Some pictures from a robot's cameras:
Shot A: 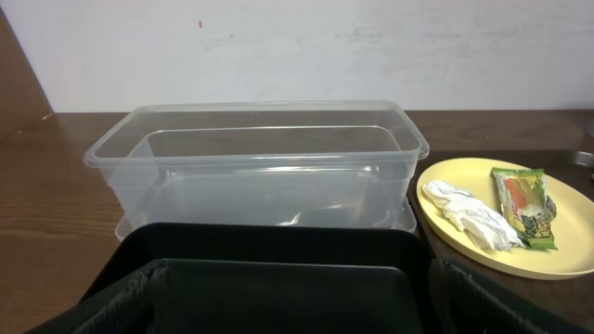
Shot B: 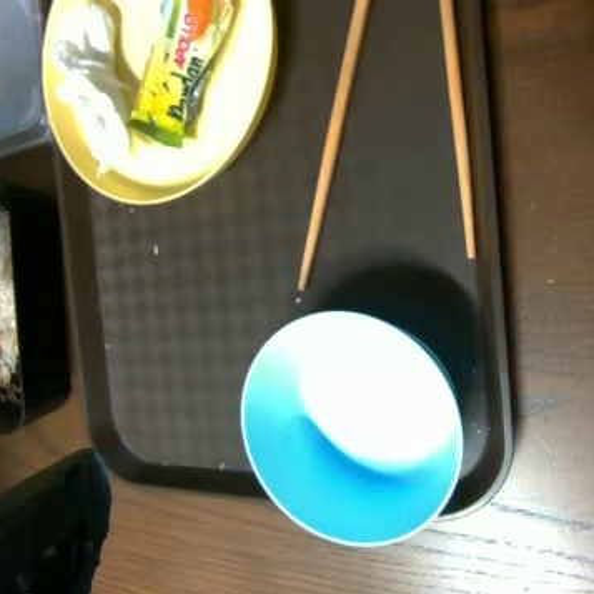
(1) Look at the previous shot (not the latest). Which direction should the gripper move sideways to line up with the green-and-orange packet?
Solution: right
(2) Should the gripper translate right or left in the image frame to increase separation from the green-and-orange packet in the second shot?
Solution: right
